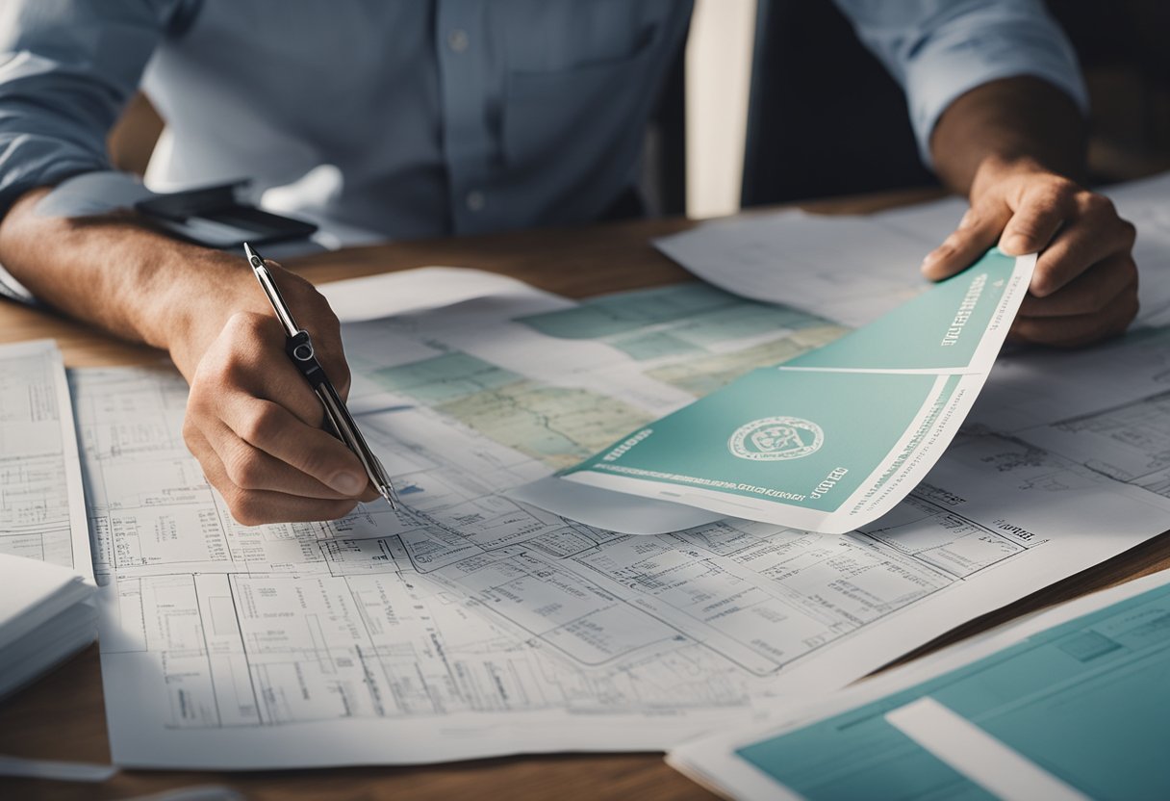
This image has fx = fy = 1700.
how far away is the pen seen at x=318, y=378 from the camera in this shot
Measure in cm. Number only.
73.2

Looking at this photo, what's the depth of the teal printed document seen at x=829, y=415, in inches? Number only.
30.9

